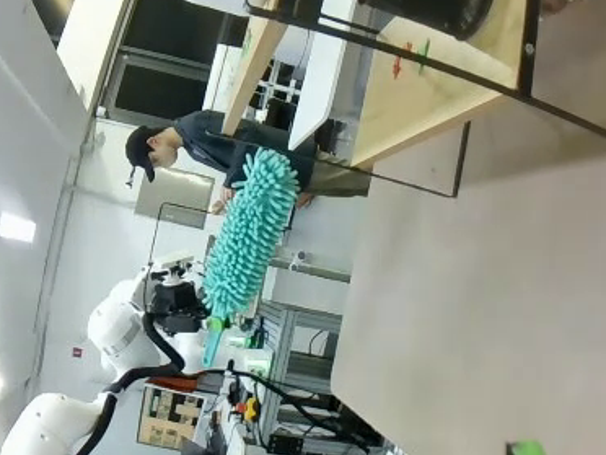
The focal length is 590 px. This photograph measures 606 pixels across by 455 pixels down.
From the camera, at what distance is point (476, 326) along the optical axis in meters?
0.68

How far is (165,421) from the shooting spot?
10.368ft

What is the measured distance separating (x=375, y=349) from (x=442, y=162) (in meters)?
0.34

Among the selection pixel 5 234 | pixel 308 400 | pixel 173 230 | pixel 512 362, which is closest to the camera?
pixel 512 362

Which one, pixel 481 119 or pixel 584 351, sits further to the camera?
pixel 481 119

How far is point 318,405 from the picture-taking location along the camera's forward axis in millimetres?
2582

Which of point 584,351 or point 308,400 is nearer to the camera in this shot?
point 584,351

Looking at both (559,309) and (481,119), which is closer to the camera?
(559,309)

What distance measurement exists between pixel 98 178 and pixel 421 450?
5.03 m

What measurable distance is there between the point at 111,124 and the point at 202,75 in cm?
97.1

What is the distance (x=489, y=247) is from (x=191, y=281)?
594 millimetres

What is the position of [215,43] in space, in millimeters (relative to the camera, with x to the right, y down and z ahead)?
(-794, -1680, 5147)

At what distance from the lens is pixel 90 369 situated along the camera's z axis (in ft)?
17.37

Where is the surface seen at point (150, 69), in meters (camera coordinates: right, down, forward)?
(-1.371, -1.439, 5.076)

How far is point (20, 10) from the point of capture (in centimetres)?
321.7

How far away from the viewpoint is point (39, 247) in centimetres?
487.3

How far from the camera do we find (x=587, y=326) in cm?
48.7

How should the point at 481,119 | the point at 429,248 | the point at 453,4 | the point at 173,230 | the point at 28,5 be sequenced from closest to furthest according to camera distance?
the point at 453,4, the point at 481,119, the point at 429,248, the point at 28,5, the point at 173,230

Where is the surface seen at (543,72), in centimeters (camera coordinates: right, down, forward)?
(28.6, -19.2, 65.3)

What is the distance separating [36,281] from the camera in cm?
490.1

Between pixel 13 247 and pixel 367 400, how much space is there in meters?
3.96

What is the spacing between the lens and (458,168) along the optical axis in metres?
0.83

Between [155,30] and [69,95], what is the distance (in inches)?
37.83
